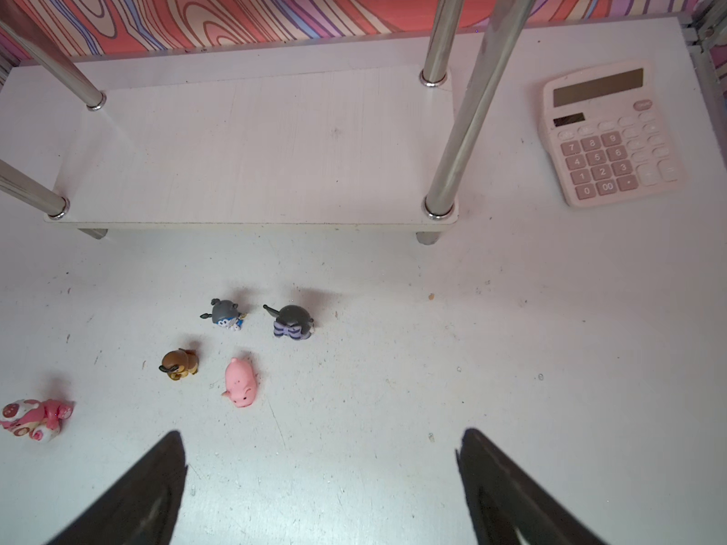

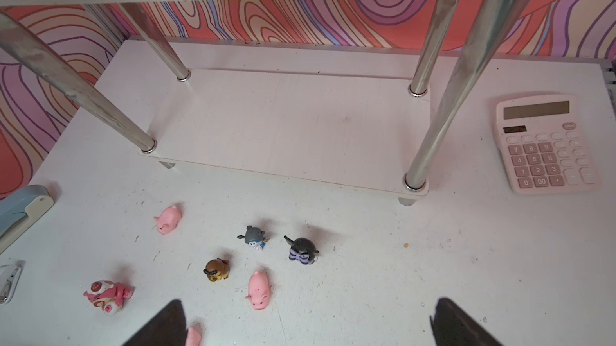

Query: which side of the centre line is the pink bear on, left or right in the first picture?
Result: left
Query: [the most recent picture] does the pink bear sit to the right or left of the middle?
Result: left
